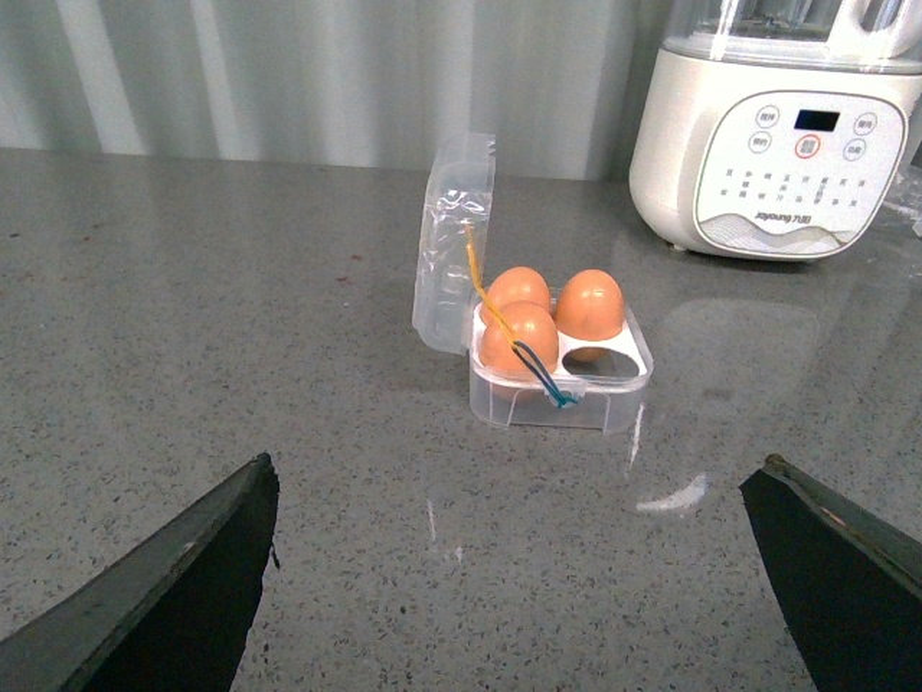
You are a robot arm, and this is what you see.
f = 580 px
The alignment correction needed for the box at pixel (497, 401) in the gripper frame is 0.5 in to the right and 4.2 in down.
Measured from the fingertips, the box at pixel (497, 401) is 8.2 in away.
